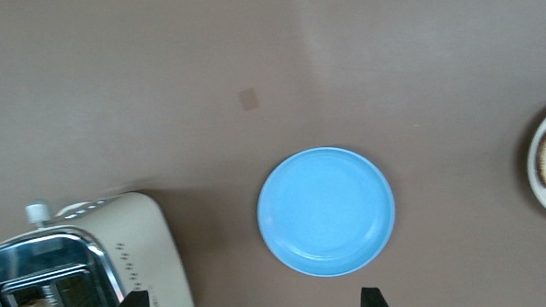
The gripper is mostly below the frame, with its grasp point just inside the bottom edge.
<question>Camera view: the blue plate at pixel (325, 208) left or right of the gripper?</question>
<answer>right</answer>
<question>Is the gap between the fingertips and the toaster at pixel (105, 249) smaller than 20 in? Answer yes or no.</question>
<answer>yes</answer>
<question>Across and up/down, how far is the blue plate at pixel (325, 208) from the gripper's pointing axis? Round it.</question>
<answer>8 cm to the right; 4 cm down</answer>
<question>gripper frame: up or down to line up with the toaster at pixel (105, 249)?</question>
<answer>down</answer>
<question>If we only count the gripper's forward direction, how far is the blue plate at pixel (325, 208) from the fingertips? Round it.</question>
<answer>about 37 cm</answer>
